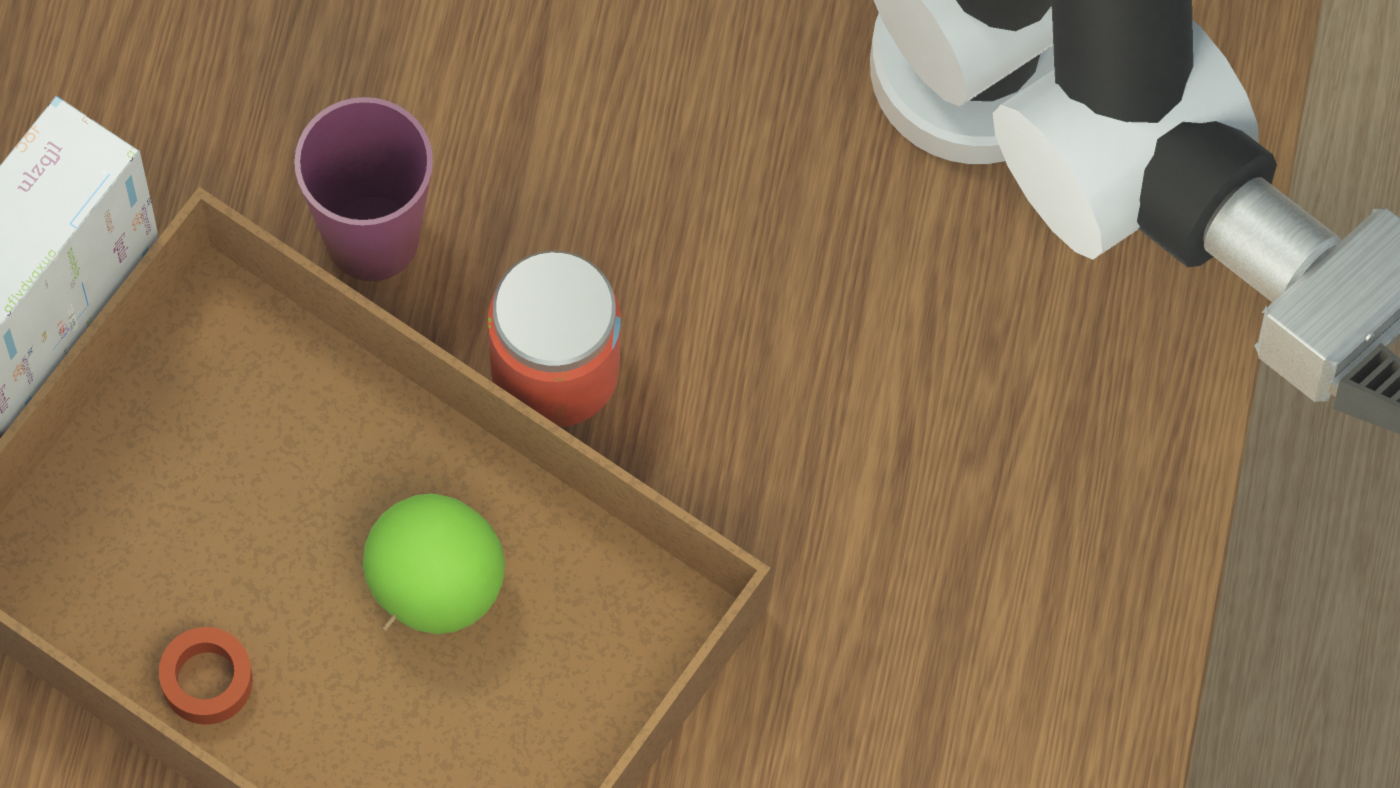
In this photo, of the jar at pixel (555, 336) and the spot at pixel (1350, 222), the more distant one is the spot at pixel (1350, 222).
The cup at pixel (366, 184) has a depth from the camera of 9.3 ft.
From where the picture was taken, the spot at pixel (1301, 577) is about 11.5 ft away.
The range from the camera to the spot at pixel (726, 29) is 9.5 ft.
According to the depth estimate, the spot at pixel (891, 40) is 9.4 ft from the camera.
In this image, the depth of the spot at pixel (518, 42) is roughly 9.5 ft.
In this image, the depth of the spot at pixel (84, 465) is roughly 9.2 ft.
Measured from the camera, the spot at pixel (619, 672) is 9.1 ft away.
